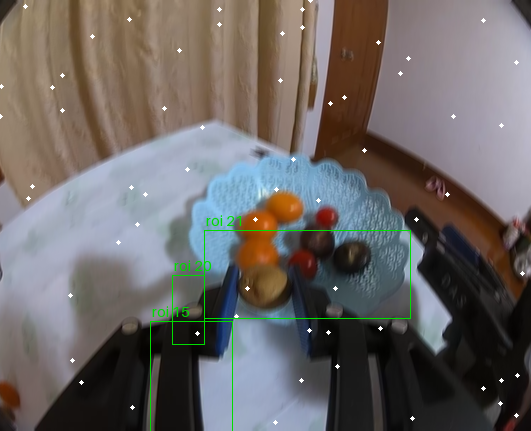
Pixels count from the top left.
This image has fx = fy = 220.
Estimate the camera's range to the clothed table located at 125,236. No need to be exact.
24 centimeters
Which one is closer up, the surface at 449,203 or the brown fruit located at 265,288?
the brown fruit located at 265,288
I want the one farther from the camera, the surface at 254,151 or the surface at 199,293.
the surface at 254,151
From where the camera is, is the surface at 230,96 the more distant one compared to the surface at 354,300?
yes
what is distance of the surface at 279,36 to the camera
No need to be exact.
60 centimeters
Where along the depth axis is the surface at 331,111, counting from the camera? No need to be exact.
139 centimeters
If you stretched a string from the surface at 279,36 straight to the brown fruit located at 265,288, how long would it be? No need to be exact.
86 centimeters
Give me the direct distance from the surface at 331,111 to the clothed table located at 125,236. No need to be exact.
154 centimeters
